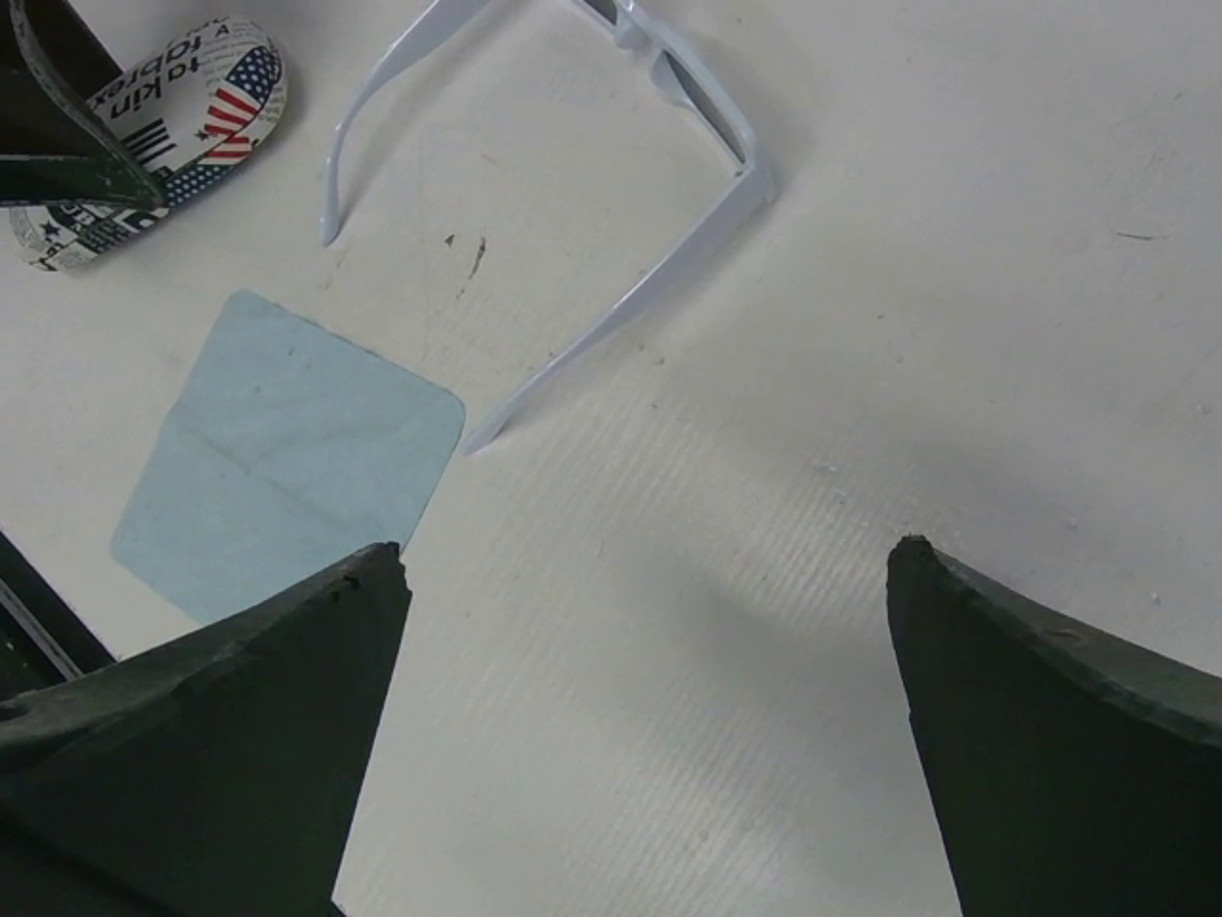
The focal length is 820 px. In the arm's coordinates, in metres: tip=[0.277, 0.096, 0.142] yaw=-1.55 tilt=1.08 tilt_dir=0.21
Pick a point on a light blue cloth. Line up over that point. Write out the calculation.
Light blue cloth: pixel (308, 434)
Spot straight below the gripper: (761, 578)
Error right in the image ≈ -0.186 m
Error up in the image ≈ 0.060 m
Image right, in the arm's axes = (cos(yaw), sin(yaw)) = (cos(-1.55), sin(-1.55)) = (0.021, -1.000)
Image up, in the arm's axes = (-sin(yaw), cos(yaw)) = (1.000, 0.021)
Move = error right * image right + error up * image up = -0.186 * (0.021, -1.000) + 0.060 * (1.000, 0.021) = (0.056, 0.187) m
New position = tip + move = (0.277, 0.096) + (0.056, 0.187) = (0.333, 0.283) m
Distance to move = sqrt(0.056^2 + 0.187^2) = 0.195 m
Lined up before the move (within 0.02 m)? 0.195 >= 0.02, so no
